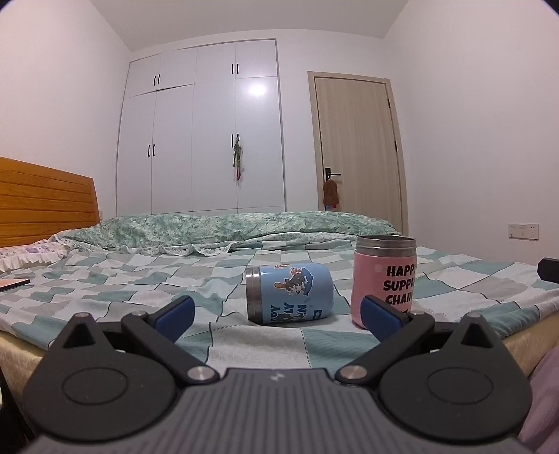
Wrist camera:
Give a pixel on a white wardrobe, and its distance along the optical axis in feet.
(210, 140), 7.6 ft
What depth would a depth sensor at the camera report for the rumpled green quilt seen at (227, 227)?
4.0 ft
